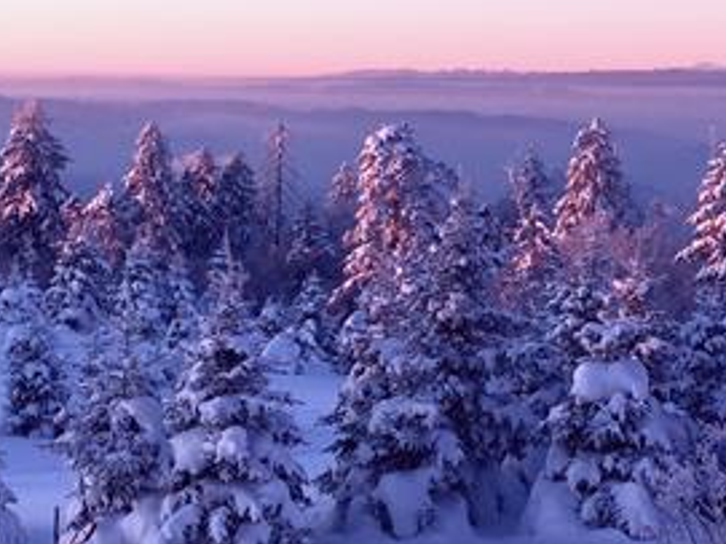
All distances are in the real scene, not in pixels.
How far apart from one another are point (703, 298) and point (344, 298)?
22372 millimetres

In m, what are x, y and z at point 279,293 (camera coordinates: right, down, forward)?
(-3.90, 1.01, 71.50)

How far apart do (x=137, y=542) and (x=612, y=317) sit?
11377 millimetres

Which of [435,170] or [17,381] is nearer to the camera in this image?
[17,381]

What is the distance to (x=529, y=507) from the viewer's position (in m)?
32.6

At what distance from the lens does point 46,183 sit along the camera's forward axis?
6750 cm

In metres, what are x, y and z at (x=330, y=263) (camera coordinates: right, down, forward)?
(-1.51, -0.35, 70.28)

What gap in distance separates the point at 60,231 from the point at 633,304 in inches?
1550

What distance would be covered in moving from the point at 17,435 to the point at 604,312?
850 inches

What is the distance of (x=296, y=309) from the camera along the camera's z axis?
66.3 m

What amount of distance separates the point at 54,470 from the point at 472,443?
14053 mm

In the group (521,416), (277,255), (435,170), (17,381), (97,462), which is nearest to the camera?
(97,462)

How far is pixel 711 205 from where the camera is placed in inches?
1859

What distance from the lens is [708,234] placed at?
46904 mm

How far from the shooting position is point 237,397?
91.8 ft

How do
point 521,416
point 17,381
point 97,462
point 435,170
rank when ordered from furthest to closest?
point 435,170 > point 17,381 > point 521,416 > point 97,462

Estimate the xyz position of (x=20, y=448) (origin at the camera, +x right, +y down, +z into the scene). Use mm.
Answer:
(-10512, 5412, 46177)

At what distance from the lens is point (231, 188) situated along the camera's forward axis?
74.2 metres

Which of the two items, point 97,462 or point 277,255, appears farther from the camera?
point 277,255

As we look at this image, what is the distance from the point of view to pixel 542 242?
57.0 metres

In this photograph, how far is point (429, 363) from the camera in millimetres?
31433

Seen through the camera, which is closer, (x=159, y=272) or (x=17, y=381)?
(x=17, y=381)

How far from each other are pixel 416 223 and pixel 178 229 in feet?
62.2
